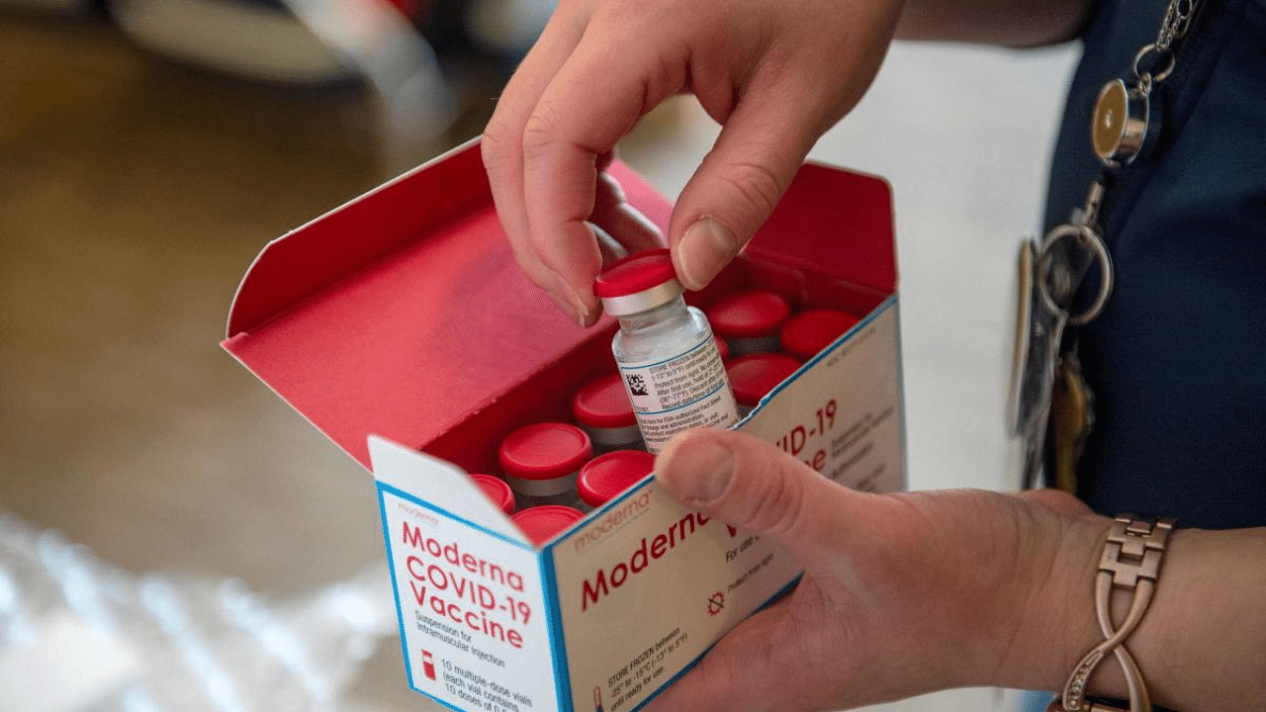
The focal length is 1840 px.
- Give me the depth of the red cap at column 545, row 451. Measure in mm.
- around 443 millimetres
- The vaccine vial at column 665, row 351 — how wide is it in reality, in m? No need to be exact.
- around 0.02 metres
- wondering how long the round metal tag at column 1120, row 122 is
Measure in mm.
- around 19 millimetres
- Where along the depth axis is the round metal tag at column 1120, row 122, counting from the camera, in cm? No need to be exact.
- around 44 centimetres
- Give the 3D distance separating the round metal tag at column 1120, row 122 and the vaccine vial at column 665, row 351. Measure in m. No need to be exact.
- around 0.12 metres
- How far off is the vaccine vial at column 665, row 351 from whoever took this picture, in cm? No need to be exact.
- around 41 centimetres
